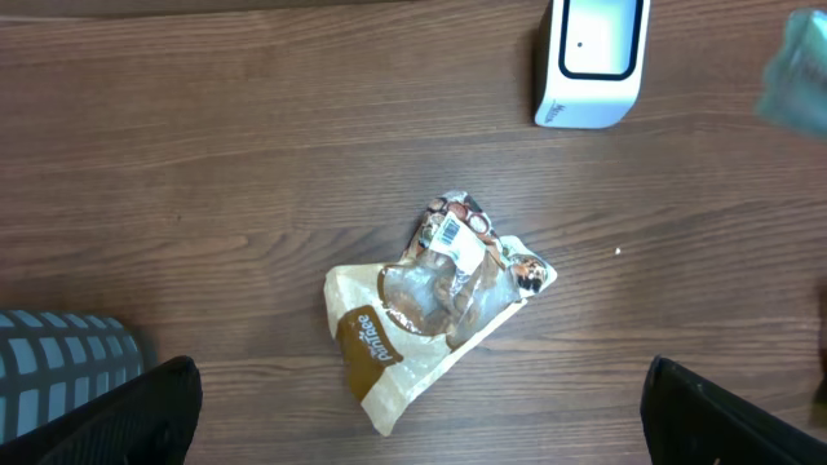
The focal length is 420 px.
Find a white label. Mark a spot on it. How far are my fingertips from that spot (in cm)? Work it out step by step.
Where the fingertips would meet: at (411, 383), depth ≈ 9.5 cm
White label: at (455, 240), depth ≈ 37.8 cm
Ahead = object depth - fingertip depth = 37.8 - 9.5 = 28.3 cm
Right of the fingertips ≈ 3.7 cm
Down from the fingertips ≈ -2.8 cm
Total distance = √(ahead² + right² + down²) = √(28.3² + 3.7² + (-2.8)²) = 28.7 cm
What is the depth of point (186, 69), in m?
0.455
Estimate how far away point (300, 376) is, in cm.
40.9
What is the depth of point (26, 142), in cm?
44.2
